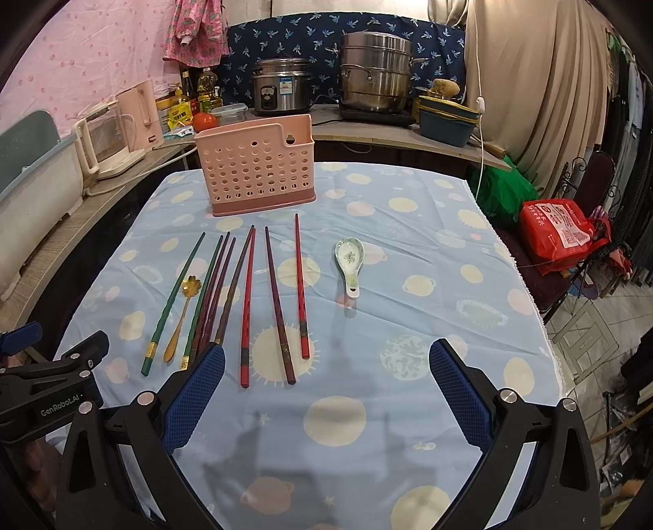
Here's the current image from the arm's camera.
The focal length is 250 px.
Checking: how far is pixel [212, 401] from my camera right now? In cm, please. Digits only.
19.1
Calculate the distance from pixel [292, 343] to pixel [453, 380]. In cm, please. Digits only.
17.8
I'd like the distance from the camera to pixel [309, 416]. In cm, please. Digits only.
18.8
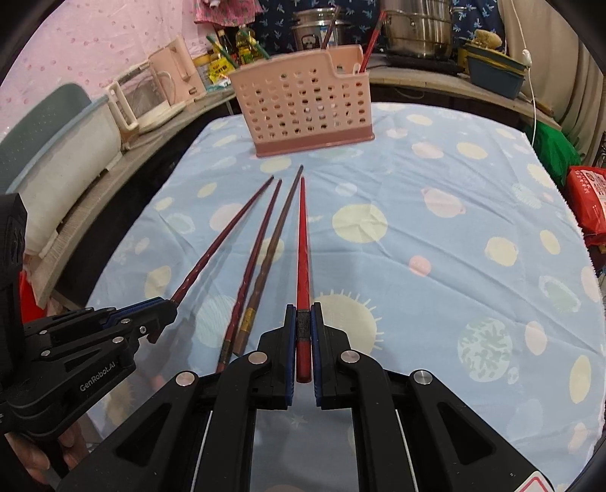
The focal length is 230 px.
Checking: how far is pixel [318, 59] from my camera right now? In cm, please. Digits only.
21.3
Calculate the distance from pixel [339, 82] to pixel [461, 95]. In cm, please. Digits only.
54.2
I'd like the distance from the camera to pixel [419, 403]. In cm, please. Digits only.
5.1
